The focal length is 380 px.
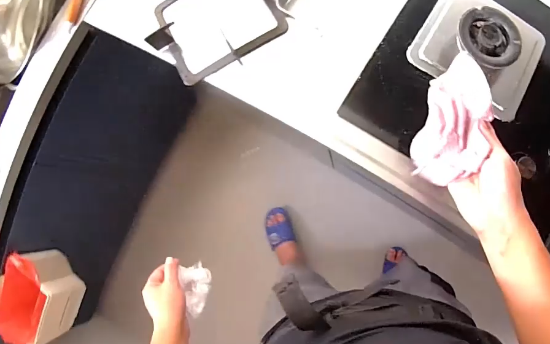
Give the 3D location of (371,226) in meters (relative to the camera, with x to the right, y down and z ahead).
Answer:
(0.342, 0.193, 1.305)

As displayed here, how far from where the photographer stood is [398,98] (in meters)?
0.592

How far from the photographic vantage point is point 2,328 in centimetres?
78.6

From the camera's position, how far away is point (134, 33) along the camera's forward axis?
694mm

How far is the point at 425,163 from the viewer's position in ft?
1.507

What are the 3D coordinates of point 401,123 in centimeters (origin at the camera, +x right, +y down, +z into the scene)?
(20.5, -8.3, 59.0)

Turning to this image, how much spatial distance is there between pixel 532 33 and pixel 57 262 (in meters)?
1.212

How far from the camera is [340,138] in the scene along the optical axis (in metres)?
0.610

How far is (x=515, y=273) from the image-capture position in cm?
34.4

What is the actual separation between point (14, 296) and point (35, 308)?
0.228 ft

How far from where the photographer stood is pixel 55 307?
825mm

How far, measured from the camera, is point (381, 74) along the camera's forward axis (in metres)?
0.598

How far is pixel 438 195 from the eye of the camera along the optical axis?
0.569 metres

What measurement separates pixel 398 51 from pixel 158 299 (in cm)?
55.9

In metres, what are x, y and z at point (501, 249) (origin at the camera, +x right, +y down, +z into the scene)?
(0.253, 0.082, 0.360)
